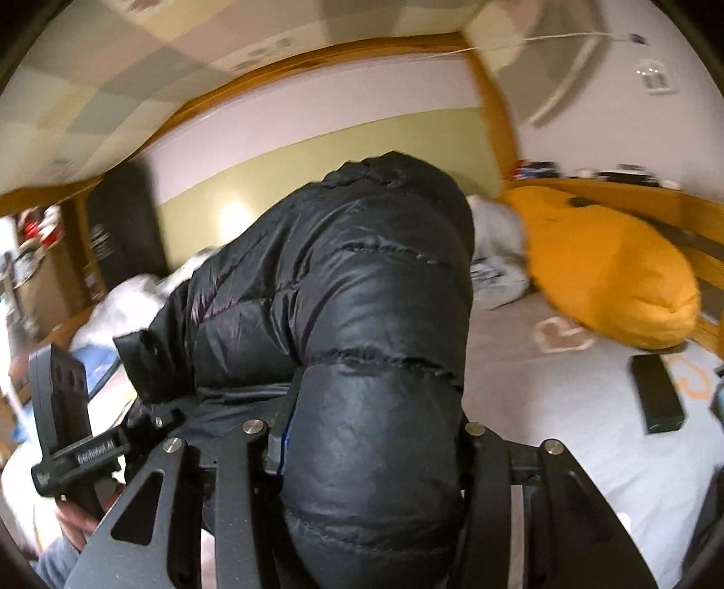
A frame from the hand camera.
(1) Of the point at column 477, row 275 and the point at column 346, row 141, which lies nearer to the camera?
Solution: point at column 477, row 275
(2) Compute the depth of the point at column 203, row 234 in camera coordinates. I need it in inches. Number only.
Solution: 40.0
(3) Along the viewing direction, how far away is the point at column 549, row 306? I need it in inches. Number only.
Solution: 20.4
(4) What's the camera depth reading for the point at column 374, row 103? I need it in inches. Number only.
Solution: 33.6
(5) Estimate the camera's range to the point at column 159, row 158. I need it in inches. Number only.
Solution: 34.3
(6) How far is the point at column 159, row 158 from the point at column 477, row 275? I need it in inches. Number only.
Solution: 52.8
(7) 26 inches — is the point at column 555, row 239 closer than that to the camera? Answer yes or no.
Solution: yes
